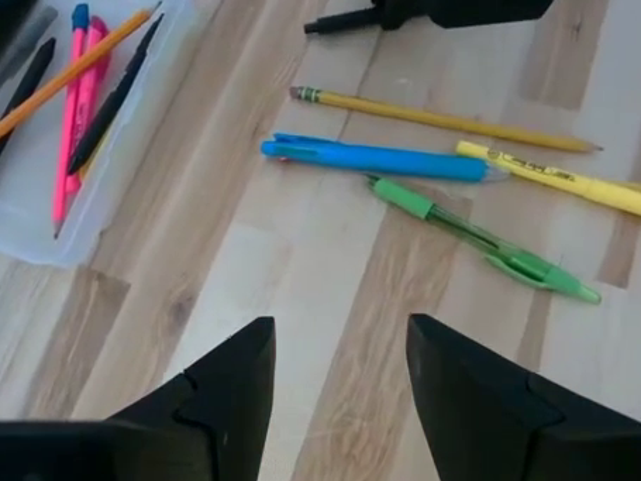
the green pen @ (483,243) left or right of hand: right
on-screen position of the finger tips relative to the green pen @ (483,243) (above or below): below
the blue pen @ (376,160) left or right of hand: right
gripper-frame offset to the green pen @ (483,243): right by 0.090 m, down by 0.023 m and forward by 0.144 m
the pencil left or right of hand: right
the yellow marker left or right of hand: right
